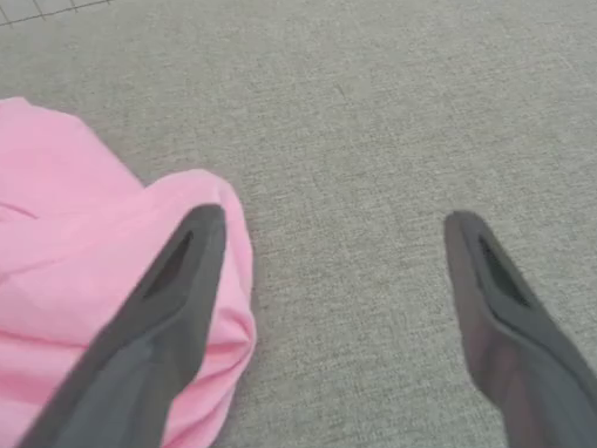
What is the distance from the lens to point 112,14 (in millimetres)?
355

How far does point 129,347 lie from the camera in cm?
7.9

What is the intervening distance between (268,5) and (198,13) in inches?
1.67

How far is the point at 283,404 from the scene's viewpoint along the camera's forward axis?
17.4 centimetres

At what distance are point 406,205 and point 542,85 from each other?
9.5 cm

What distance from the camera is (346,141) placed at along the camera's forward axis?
0.784 ft

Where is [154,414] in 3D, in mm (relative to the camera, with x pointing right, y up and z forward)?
(-19, -25, 78)

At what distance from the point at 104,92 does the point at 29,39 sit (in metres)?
0.103

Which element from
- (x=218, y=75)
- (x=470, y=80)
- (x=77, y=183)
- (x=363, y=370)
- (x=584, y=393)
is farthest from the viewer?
(x=218, y=75)

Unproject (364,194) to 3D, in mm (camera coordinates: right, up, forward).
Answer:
(25, 12, 220)

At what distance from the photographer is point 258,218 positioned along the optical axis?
0.716 ft

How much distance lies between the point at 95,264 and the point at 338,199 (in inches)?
3.55

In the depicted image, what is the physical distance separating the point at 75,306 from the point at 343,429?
82mm

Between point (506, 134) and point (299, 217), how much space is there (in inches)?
3.63

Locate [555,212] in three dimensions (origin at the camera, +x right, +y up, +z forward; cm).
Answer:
(9.2, 0.4, 20.5)

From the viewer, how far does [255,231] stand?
0.214 meters

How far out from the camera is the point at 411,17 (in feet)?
0.974

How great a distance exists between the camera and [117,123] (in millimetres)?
267

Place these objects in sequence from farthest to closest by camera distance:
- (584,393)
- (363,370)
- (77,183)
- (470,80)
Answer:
1. (470,80)
2. (77,183)
3. (363,370)
4. (584,393)

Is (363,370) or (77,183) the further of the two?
(77,183)

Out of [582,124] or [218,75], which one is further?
[218,75]

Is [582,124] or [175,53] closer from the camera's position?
[582,124]

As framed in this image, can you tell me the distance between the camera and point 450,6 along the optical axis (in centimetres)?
30.1
